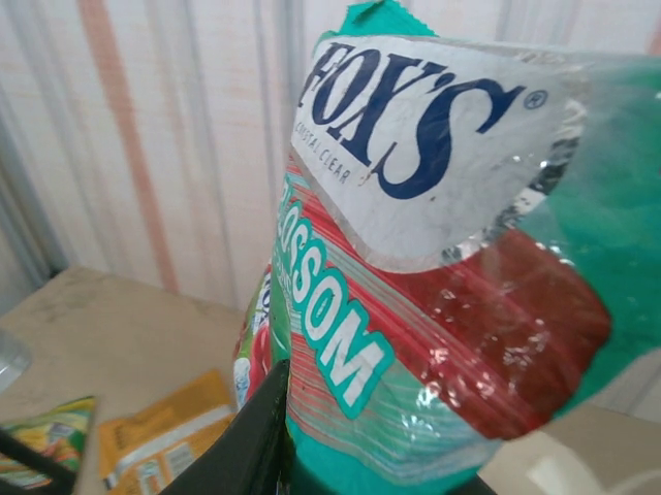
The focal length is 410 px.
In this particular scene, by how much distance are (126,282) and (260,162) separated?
0.432m

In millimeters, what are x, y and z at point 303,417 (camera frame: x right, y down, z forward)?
(-5, 32, 75)

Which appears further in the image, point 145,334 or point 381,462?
point 145,334

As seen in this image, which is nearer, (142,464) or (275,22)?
(275,22)

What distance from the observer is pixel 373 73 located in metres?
0.086

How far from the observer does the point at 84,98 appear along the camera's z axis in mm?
584

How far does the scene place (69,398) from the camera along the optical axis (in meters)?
0.585

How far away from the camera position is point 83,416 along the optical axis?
0.545m

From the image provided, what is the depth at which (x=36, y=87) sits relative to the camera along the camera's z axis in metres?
0.602

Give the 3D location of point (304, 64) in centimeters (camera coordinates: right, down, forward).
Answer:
(-2.7, -20.2, 45.4)

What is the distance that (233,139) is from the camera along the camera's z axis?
0.538m

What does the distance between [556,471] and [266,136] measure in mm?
559

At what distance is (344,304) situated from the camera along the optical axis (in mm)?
73

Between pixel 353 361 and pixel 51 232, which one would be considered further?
pixel 51 232

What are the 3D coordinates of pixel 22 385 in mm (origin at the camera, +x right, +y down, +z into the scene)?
(-457, 210, 603)

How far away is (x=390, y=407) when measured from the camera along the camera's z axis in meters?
0.061

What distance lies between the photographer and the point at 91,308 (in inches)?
28.86

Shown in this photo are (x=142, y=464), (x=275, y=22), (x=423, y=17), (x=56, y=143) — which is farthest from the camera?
(x=56, y=143)

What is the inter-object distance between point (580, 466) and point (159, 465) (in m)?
0.525

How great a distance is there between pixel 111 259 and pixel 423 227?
842 millimetres

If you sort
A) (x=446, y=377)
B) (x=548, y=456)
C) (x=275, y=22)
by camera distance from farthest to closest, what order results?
(x=548, y=456)
(x=275, y=22)
(x=446, y=377)

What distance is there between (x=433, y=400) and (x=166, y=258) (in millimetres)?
732

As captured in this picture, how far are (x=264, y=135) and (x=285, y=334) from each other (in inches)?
18.12
